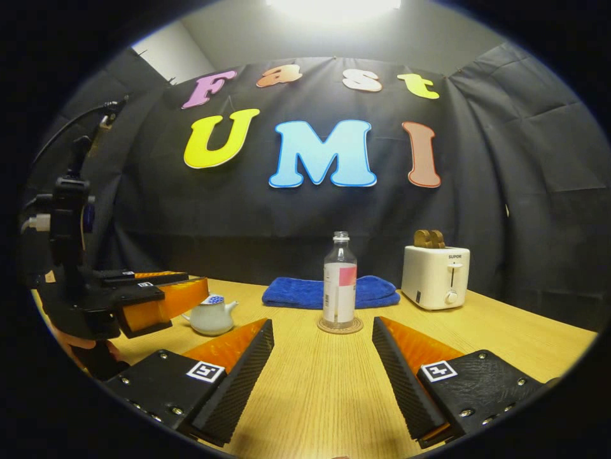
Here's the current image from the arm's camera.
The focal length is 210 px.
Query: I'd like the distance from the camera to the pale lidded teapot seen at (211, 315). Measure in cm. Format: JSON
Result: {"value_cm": 27.6}
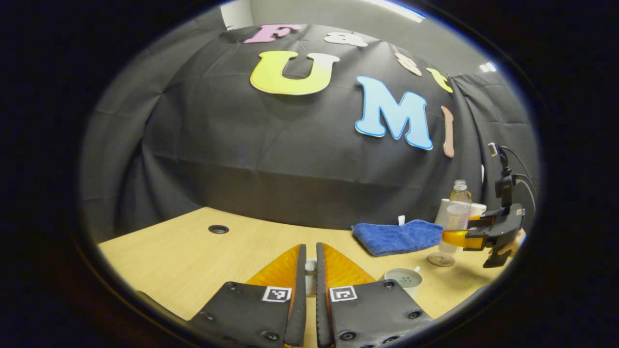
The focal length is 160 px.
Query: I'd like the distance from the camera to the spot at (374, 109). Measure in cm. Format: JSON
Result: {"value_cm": 49.9}
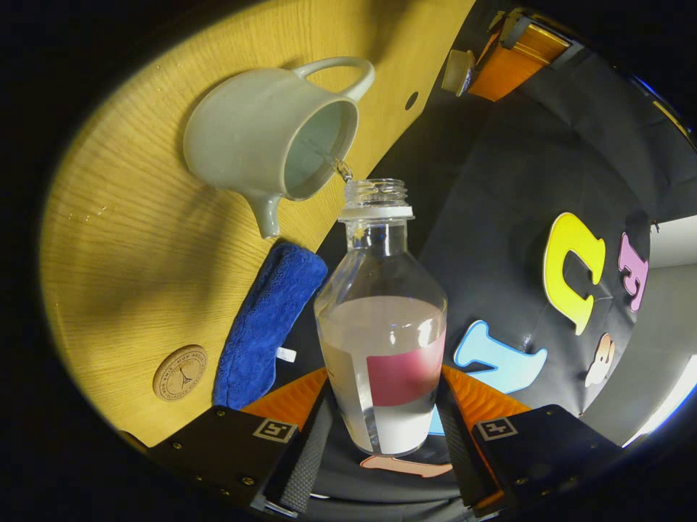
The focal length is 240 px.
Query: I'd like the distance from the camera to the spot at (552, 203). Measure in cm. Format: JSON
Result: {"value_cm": 39.9}
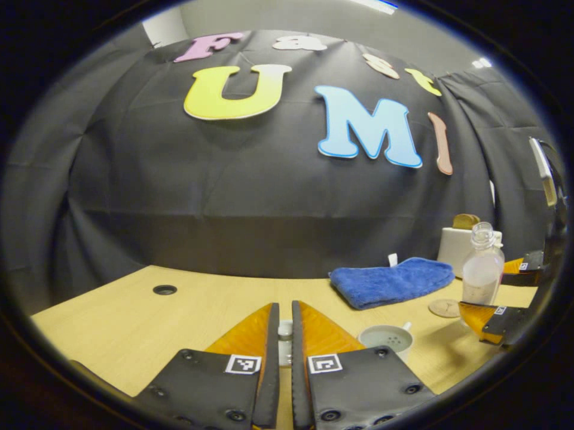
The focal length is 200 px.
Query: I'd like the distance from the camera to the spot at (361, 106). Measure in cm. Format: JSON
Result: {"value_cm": 51.5}
